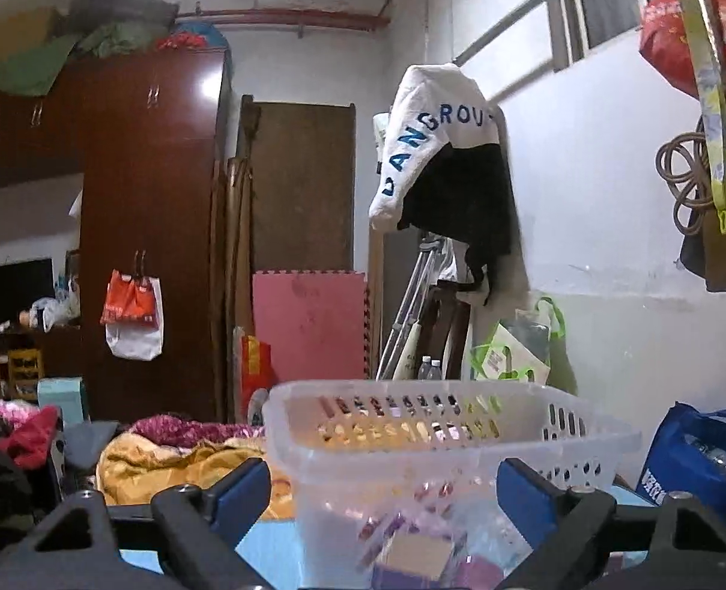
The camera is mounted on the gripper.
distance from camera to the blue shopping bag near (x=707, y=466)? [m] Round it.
0.54

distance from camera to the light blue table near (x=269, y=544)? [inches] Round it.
13

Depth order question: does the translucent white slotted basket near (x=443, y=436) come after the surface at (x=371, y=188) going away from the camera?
no

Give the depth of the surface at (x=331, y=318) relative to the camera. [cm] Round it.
291

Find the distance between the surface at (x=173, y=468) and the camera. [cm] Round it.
102

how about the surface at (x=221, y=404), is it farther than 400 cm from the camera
no

